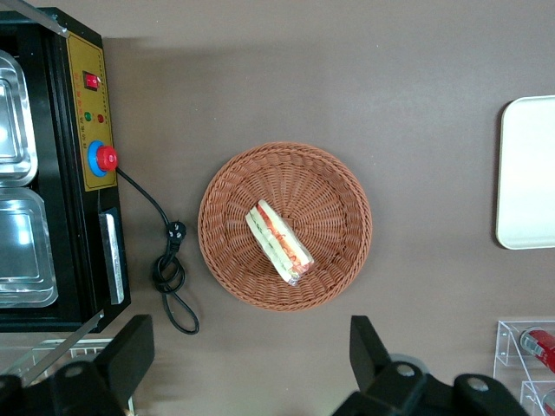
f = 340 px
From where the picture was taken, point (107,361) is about 0.112 m away.
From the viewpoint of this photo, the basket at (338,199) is 0.593 m away.
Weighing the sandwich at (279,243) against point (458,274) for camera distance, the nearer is the sandwich at (279,243).
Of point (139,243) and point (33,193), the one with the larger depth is point (139,243).
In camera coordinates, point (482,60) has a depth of 0.559 m.
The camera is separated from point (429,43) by 0.558 m.
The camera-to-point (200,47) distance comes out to 0.571 m.
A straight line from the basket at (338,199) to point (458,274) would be 0.272 m long.
